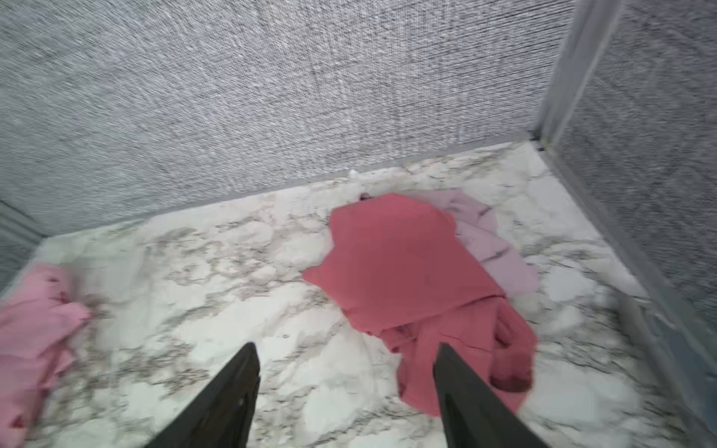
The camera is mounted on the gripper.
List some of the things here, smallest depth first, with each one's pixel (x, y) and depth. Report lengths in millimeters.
pink cloth: [491, 337]; 237 mm
red cloth: [397, 267]; 271 mm
pink cloth: [477, 225]; 387 mm

